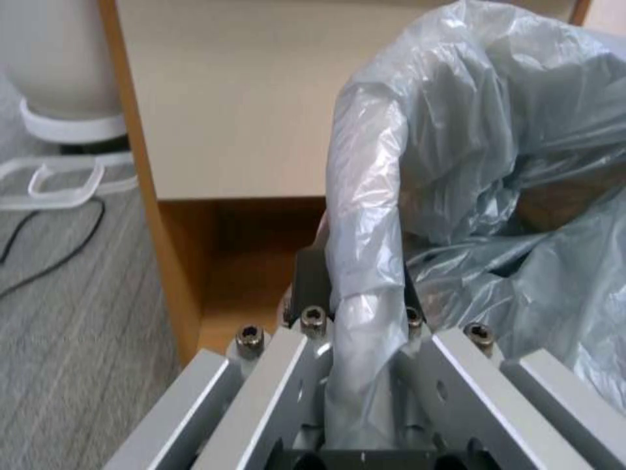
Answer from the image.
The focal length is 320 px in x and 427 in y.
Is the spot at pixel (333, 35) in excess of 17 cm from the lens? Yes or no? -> Yes
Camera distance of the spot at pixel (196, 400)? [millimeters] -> Roughly 76 mm
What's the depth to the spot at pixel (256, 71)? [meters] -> Roughly 0.254 m
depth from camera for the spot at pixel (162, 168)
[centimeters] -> Roughly 28.4 cm
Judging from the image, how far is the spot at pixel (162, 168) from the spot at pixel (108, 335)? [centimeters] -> Roughly 37.0 cm
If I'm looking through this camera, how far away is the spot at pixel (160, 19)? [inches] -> Roughly 9.0 in
